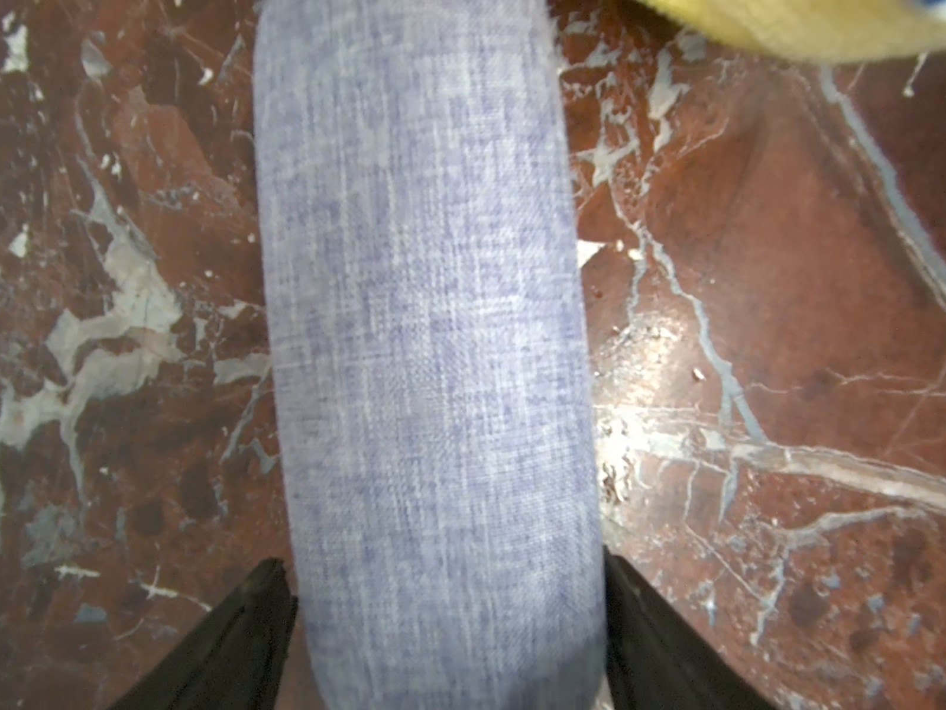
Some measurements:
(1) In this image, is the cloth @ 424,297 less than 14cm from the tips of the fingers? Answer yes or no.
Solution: yes
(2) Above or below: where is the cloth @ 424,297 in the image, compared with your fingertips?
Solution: above
